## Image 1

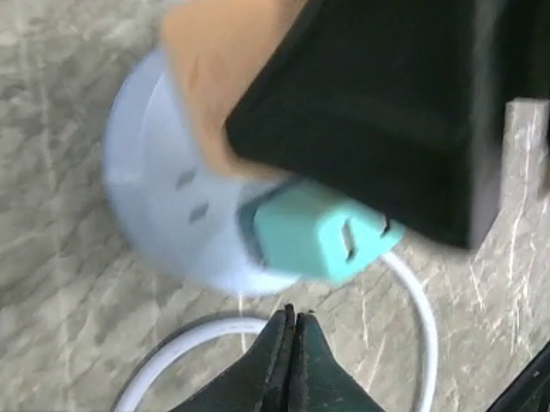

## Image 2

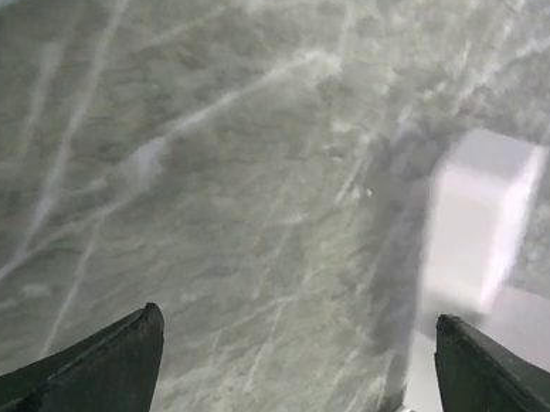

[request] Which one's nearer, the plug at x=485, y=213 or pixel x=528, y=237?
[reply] the plug at x=485, y=213
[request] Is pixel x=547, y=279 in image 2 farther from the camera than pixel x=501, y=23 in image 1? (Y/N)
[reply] Y
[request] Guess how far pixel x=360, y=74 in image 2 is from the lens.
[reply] 24.3 cm
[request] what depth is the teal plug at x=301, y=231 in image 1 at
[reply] 17.4 cm
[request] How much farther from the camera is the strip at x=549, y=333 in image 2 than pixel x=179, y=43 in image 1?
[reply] 5.0 cm
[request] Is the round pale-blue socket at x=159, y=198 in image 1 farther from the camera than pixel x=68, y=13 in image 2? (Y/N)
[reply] Y
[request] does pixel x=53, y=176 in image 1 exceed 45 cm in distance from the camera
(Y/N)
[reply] N
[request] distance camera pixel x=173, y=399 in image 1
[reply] 23.6 cm
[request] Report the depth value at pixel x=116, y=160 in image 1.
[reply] 20.8 cm
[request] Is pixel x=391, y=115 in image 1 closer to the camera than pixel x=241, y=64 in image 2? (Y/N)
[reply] Y
